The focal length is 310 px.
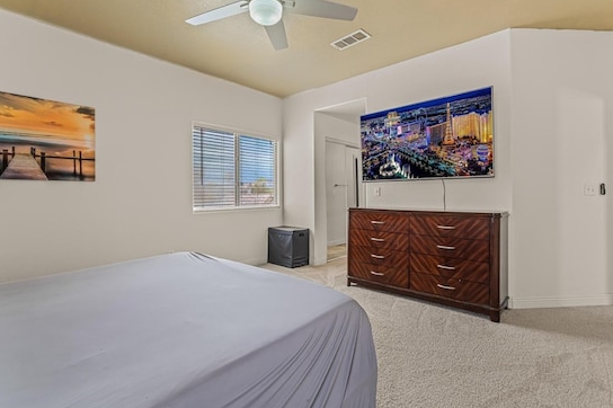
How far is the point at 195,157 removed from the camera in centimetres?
411

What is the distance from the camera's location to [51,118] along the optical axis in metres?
2.94

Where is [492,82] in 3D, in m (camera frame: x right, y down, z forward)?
(1.90, -1.23, 3.07)

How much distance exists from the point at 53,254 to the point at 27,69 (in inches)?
66.5

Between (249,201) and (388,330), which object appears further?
(249,201)

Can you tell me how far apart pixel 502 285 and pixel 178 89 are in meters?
4.13

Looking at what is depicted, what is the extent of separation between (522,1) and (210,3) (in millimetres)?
2595

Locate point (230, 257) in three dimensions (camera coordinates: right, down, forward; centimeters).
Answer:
(-106, 74, 442)

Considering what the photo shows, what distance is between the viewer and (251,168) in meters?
4.77

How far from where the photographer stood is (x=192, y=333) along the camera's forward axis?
111 centimetres

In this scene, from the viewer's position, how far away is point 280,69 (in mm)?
3901

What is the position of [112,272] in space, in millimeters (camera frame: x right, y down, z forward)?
(-1193, 415, 1969)

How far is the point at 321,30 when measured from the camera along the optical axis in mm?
2968

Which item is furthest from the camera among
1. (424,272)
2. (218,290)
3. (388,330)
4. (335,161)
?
(335,161)

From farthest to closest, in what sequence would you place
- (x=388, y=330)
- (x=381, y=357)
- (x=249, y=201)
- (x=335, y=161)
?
1. (x=335, y=161)
2. (x=249, y=201)
3. (x=388, y=330)
4. (x=381, y=357)

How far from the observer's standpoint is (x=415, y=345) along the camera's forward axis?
91.3 inches

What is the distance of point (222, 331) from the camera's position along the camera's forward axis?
3.66 feet

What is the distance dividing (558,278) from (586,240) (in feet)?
1.55

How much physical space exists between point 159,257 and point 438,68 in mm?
3391

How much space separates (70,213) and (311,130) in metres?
3.13

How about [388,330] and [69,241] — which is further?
[69,241]

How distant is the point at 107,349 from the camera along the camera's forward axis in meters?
1.02
